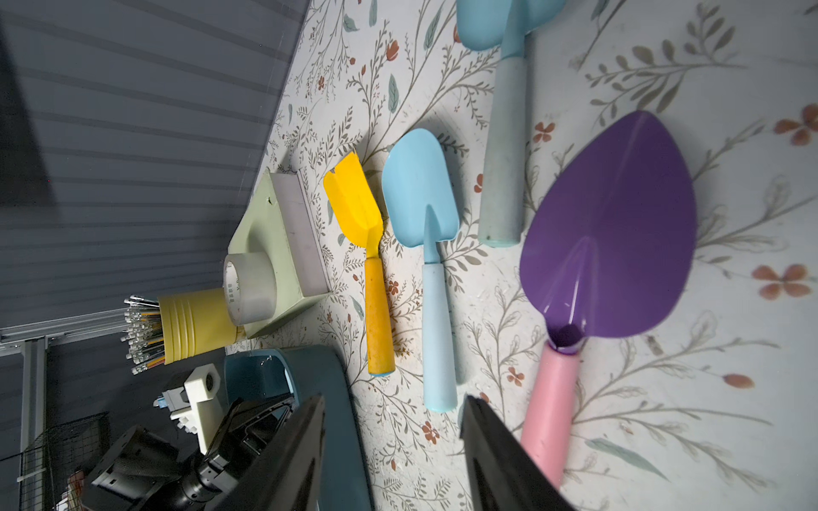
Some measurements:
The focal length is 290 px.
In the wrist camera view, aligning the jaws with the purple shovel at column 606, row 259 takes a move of 9.7 centimeters right and 2.4 centimeters up.
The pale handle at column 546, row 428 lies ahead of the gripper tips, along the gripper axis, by 3.9 centimeters.
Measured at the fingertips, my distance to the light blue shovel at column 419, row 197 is 17.1 centimeters.
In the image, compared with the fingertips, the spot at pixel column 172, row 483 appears lower.
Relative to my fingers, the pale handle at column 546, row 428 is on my right.
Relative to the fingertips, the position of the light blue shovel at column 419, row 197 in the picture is higher.
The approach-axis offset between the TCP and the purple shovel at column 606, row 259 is 5.6 centimeters.
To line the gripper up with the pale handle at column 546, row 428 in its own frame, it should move 8.2 centimeters right and 6.5 centimeters down.
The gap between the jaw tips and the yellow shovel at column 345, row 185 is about 24.2 centimeters.
